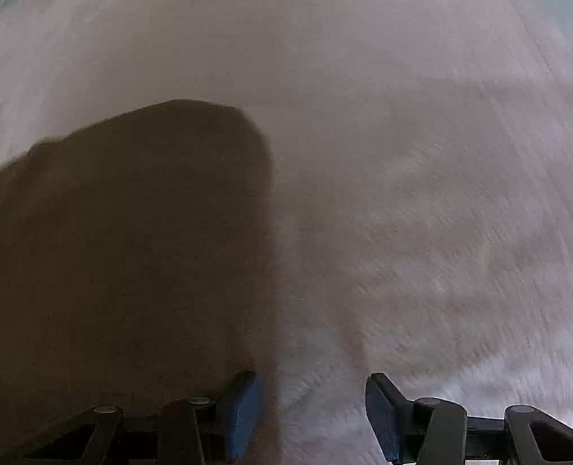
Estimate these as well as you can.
Question: So how far is the spot at column 199, row 34 from the spot at column 146, row 49?
A. 5 centimeters
B. 3 centimeters
C. 9 centimeters
Answer: A

Question: Estimate the camera's range to the spot at column 199, row 34.
A. 23 centimeters
B. 34 centimeters
Answer: B

Question: Could you estimate how far the spot at column 101, row 32 is from the camera?
A. 76 centimeters
B. 40 centimeters
Answer: B

Question: At what distance from the camera does the spot at column 525, row 64 appear?
A. 107 centimeters
B. 52 centimeters
C. 25 centimeters
Answer: C

Question: In this picture, how far from the camera is the spot at column 373, row 334?
A. 72 centimeters
B. 144 centimeters
C. 36 centimeters
D. 18 centimeters
Answer: D

Question: At what distance from the camera does the spot at column 284, row 425 appear?
A. 24 centimeters
B. 17 centimeters
Answer: B

Question: How far off is the spot at column 146, row 49 from whoever took this picture?
A. 17 centimeters
B. 35 centimeters
Answer: B

